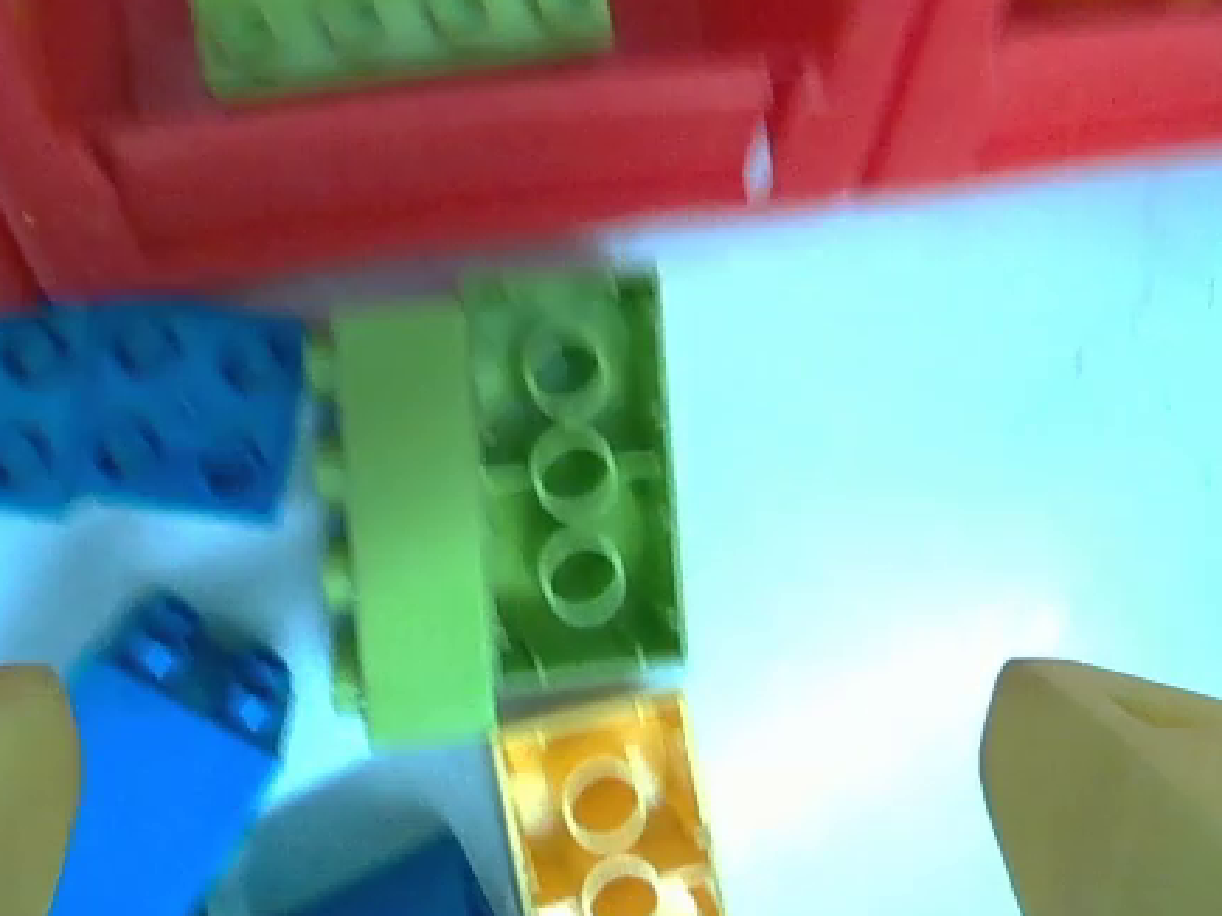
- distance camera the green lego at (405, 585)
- 16.0 cm
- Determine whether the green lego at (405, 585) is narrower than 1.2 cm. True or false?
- False
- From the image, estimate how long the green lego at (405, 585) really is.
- 6.3 cm
